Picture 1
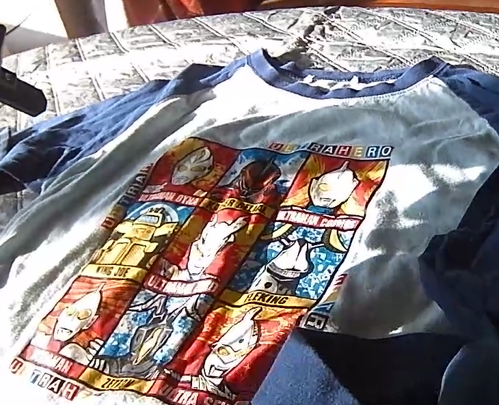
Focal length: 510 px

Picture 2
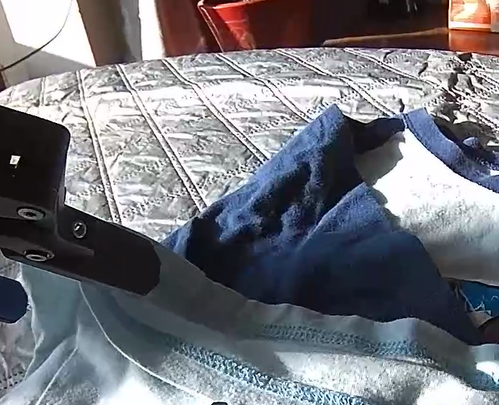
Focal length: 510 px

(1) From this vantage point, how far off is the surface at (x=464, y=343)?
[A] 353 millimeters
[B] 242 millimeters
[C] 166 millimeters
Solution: C
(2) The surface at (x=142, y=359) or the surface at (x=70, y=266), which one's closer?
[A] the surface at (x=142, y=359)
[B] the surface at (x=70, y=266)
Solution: B
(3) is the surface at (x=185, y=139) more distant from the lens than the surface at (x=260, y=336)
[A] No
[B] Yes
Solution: B
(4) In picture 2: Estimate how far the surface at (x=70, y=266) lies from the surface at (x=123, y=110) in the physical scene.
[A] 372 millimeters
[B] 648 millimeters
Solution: A
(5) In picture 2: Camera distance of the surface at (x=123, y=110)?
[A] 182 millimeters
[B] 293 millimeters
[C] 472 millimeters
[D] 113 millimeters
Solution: C
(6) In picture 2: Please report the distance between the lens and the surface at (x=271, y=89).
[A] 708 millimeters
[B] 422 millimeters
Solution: B
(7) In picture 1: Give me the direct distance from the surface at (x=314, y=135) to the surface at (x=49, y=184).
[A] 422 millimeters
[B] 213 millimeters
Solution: B
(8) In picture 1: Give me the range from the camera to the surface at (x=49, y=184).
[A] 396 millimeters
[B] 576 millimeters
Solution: A
